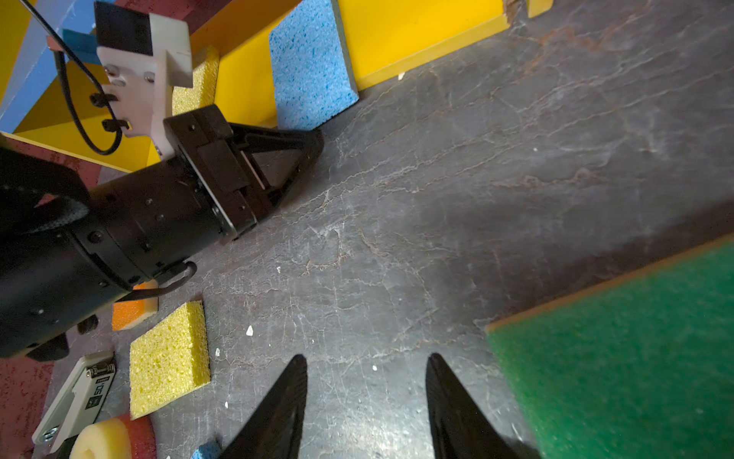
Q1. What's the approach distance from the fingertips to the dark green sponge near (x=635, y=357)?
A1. 5 millimetres

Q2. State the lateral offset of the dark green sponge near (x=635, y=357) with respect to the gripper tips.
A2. Right: 105 millimetres

